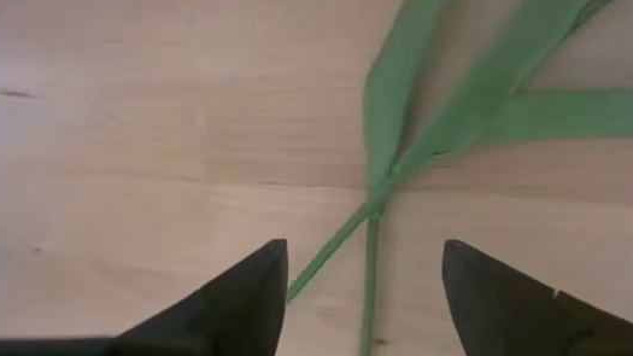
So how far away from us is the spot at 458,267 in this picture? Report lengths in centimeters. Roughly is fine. Approximately 9 cm
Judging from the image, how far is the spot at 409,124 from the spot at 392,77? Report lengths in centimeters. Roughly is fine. Approximately 2 cm
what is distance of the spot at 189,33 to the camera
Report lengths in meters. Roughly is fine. Approximately 0.18 m
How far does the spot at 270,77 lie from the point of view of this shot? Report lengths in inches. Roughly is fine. Approximately 7 in
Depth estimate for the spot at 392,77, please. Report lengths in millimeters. Approximately 149 mm
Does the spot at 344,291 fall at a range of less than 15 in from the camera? Yep
